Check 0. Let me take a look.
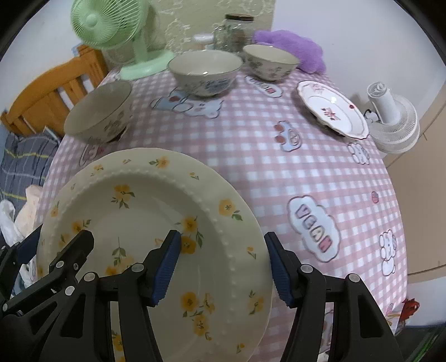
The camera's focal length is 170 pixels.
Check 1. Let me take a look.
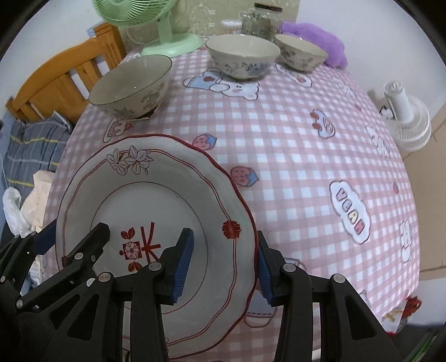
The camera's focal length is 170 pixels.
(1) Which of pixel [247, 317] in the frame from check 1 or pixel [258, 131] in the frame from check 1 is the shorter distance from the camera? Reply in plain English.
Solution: Comparing pixel [247, 317] in the frame from check 1 and pixel [258, 131] in the frame from check 1, the smaller distance from the camera belongs to pixel [247, 317] in the frame from check 1.
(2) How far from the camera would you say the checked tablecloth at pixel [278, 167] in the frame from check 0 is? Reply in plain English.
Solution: The depth at the checked tablecloth at pixel [278, 167] in the frame from check 0 is 224 millimetres.
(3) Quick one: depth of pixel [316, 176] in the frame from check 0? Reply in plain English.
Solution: Looking through the camera, pixel [316, 176] in the frame from check 0 is about 221 millimetres away.
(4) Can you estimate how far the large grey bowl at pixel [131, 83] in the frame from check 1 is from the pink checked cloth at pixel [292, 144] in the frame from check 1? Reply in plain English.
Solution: In the real scene, the pink checked cloth at pixel [292, 144] in the frame from check 1 and the large grey bowl at pixel [131, 83] in the frame from check 1 are separated by 262 millimetres, point to point.
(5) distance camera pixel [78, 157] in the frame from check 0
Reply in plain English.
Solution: The depth at pixel [78, 157] in the frame from check 0 is 223 millimetres.
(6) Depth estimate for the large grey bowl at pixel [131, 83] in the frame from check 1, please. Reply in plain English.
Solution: The distance between the lens and the large grey bowl at pixel [131, 83] in the frame from check 1 is 205 millimetres.
